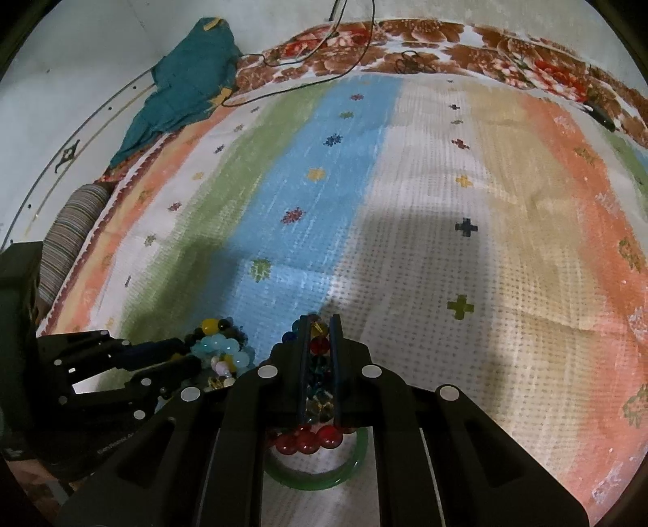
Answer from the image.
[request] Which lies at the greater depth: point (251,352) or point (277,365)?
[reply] point (251,352)
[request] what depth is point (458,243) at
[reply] 14.9 cm
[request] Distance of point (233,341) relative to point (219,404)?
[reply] 9.8 cm
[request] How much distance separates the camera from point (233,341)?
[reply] 15.9 cm
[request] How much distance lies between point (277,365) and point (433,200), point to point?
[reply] 16.1 cm
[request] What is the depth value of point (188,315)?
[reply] 18.9 cm
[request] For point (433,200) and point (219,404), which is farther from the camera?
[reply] point (433,200)
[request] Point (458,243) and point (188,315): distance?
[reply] 21.8 cm
